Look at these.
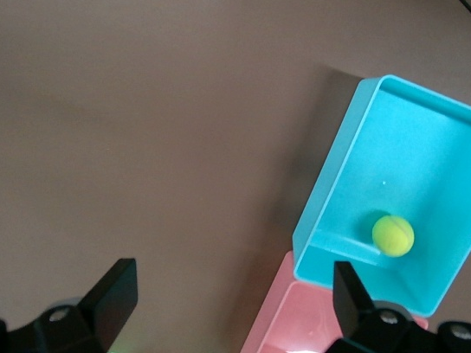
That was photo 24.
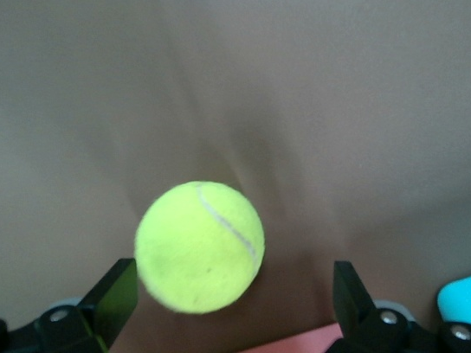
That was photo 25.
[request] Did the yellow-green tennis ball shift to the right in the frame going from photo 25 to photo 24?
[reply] yes
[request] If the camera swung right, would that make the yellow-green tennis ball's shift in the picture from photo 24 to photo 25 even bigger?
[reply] yes
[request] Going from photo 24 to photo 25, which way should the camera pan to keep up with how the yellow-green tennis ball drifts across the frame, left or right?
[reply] left
